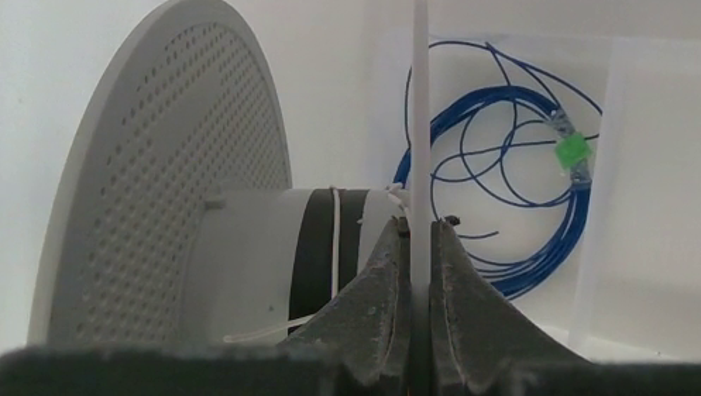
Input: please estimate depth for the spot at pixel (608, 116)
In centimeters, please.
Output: 35.4 centimeters
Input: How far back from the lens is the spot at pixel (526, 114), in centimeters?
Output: 37.7 centimeters
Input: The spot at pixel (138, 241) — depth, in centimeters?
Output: 13.7 centimeters
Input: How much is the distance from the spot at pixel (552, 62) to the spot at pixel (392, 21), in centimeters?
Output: 12.4 centimeters
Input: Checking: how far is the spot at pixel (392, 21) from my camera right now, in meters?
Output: 0.436 meters
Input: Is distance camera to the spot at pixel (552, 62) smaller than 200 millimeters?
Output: No
